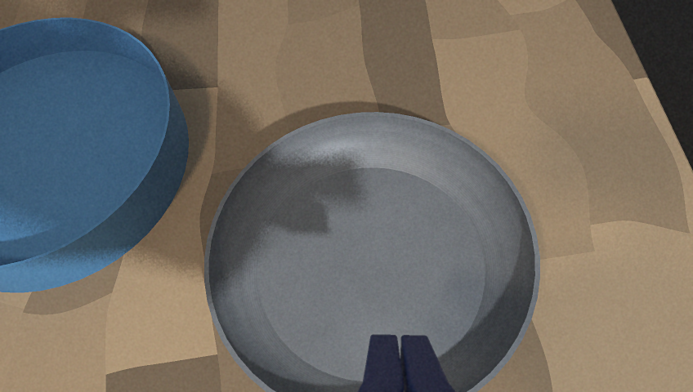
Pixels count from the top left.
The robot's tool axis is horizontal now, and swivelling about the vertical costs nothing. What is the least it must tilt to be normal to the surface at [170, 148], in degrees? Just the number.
1

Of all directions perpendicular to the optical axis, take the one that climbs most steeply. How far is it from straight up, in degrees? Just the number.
62

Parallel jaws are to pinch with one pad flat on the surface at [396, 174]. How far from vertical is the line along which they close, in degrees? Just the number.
1

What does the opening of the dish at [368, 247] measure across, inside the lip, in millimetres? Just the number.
130

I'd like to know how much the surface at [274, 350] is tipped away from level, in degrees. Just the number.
33

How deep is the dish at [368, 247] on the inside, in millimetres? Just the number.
19

